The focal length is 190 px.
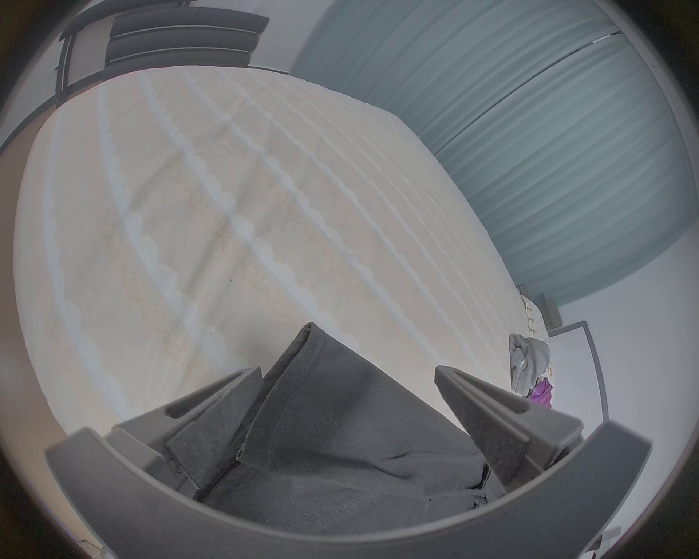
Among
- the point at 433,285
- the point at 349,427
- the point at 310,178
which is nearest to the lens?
the point at 349,427

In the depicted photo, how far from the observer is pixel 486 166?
1.014 m

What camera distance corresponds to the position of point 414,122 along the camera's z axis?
108.2cm

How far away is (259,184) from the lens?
17.3cm

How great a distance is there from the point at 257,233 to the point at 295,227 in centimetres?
3.9

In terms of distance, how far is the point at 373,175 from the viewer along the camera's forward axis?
0.326 meters

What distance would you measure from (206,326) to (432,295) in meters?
0.288

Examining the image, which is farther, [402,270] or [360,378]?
[402,270]

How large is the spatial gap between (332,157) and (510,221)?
151.9 cm

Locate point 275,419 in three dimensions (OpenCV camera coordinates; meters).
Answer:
(-0.048, 0.092, 0.102)

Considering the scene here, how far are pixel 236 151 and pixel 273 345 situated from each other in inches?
8.31

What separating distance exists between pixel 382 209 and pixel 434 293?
161 millimetres

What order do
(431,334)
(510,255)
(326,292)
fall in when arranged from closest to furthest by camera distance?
1. (326,292)
2. (431,334)
3. (510,255)

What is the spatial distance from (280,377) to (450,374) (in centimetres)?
10.6

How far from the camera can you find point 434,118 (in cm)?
100.3

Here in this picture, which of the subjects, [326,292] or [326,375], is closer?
[326,375]

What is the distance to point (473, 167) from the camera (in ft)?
3.494

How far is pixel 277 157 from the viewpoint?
0.202 metres

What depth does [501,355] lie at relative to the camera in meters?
0.408

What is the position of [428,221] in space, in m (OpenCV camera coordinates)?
(0.176, -0.128, 0.390)

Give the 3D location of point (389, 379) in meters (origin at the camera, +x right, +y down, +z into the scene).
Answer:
(0.038, 0.096, 0.166)

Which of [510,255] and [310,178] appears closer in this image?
[310,178]

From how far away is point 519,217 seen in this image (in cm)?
106.1
